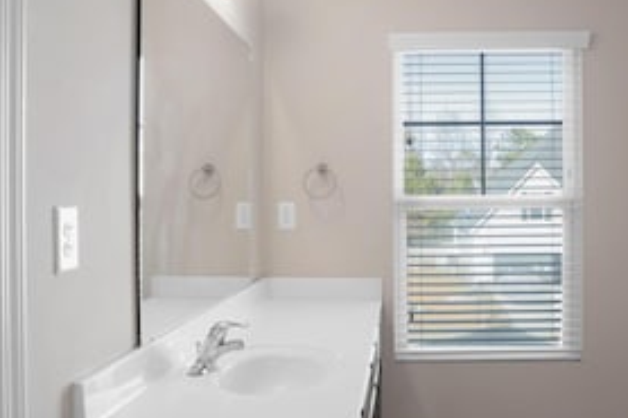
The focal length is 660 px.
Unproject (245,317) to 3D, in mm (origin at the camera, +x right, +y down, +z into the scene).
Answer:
(-266, 432, 2689)

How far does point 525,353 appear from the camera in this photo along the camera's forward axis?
323 centimetres

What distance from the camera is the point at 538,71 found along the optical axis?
3.21 meters

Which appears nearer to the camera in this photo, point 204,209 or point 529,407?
point 204,209

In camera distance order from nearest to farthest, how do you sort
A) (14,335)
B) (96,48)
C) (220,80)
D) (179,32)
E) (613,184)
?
(14,335) < (96,48) < (179,32) < (220,80) < (613,184)

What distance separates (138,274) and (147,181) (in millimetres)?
241

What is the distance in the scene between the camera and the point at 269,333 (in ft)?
8.04

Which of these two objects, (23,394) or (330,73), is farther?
(330,73)

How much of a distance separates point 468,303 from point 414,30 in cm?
138

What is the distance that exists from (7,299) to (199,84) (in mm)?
1199

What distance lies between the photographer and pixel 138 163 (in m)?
1.70

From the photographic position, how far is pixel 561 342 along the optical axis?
3.23 metres

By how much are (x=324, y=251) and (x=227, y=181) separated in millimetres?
838

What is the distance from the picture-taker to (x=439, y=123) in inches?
129

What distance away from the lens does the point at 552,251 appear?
3.24 m

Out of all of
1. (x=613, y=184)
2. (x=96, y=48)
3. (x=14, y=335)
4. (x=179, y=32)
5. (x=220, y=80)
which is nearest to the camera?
(x=14, y=335)

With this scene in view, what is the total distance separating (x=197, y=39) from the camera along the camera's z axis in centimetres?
216

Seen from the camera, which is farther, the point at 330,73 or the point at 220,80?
the point at 330,73

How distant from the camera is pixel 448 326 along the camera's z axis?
3284mm

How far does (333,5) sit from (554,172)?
1.37 m

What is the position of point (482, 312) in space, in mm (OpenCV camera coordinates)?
(850, 518, 3272)

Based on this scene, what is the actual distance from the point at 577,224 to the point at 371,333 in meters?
1.40

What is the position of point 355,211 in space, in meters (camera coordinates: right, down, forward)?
(0.21, 0.01, 3.25)
